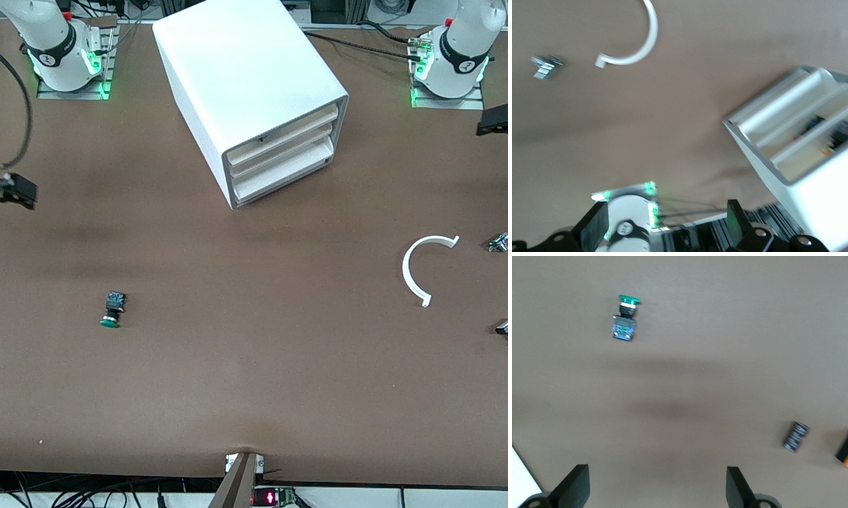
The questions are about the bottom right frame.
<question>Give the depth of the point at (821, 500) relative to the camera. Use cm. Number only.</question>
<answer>56.7</answer>
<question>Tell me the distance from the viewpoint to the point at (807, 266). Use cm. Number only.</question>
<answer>43.9</answer>
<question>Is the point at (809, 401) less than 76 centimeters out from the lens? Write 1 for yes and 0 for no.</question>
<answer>1</answer>
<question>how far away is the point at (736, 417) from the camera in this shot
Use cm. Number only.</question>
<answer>50.7</answer>
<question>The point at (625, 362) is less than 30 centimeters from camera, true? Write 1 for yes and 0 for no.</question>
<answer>0</answer>
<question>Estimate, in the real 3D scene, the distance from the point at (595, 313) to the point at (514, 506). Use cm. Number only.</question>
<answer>42.7</answer>
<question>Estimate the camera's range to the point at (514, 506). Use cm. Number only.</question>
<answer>46.5</answer>
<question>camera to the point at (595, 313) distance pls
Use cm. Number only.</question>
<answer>44.7</answer>
